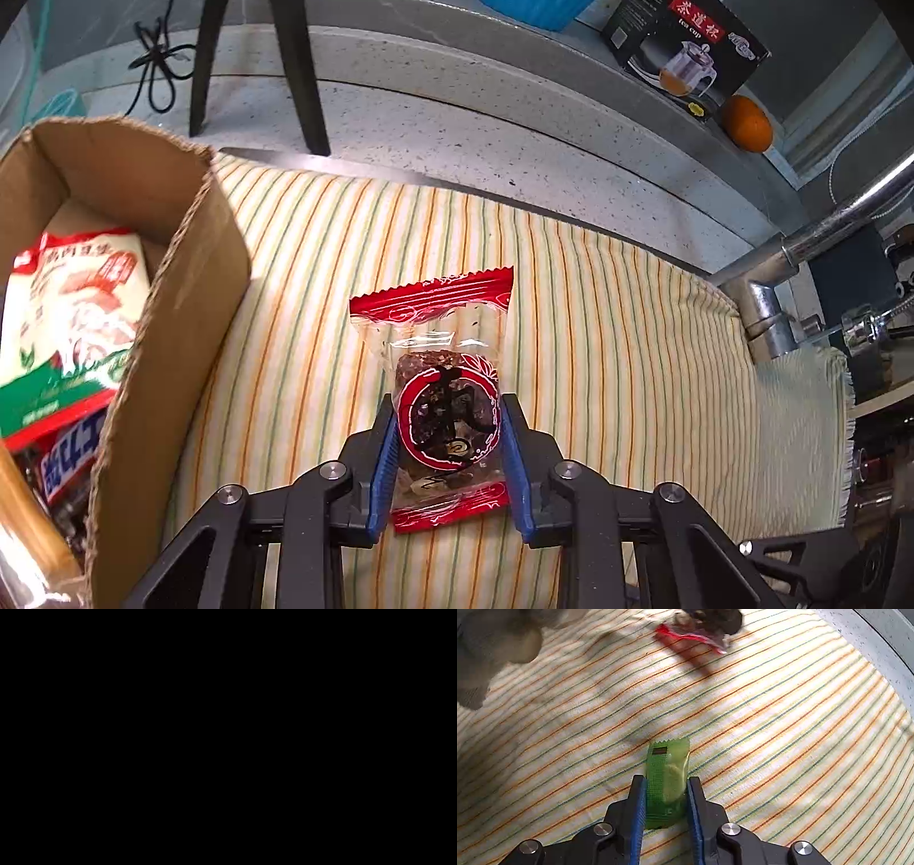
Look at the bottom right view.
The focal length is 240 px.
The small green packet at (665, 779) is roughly 1.9 cm across.
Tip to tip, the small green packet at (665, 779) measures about 4.6 cm.
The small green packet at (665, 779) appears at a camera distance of 11.3 cm.
